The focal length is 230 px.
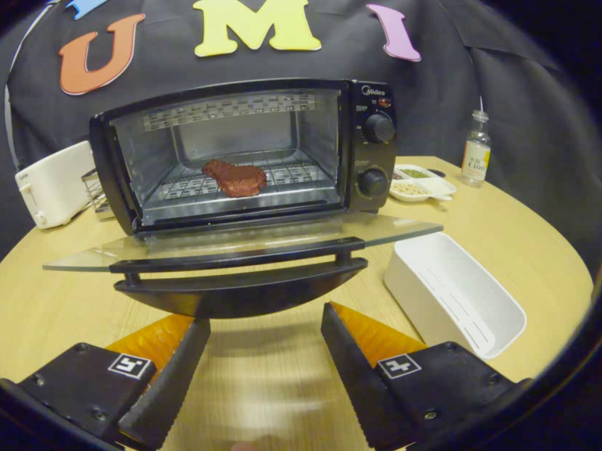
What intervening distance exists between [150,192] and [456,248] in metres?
0.37

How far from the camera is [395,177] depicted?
1.391 feet

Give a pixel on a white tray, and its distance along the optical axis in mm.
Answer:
[454, 293], 180 mm

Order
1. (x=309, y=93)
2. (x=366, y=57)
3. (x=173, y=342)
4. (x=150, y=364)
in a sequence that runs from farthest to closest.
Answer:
(x=366, y=57) → (x=309, y=93) → (x=173, y=342) → (x=150, y=364)

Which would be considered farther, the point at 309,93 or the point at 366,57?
the point at 366,57

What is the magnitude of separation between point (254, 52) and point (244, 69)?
2.64 inches

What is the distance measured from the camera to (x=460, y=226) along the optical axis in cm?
29.7

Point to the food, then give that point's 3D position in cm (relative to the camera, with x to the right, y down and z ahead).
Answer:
[235,177], at (-8.3, -7.0, 28.2)

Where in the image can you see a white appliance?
[52,183]

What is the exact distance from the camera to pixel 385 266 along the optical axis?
239 mm

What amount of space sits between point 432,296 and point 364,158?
0.18 meters

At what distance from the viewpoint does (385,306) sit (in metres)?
0.19

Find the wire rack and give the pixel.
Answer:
(298, 174)

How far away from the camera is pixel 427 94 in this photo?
1.932ft

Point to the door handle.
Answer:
(240, 260)

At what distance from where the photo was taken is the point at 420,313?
0.15 metres

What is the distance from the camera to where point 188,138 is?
0.40 meters

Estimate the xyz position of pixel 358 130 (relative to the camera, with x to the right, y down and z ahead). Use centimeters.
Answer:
(6.5, -11.6, 22.9)

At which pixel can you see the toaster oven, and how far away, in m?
(248,152), 0.441 m

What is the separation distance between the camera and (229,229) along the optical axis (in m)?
0.26

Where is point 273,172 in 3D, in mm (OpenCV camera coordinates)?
(-41, -93, 347)

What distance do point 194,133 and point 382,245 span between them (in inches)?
16.11

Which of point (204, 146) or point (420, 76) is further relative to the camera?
point (420, 76)
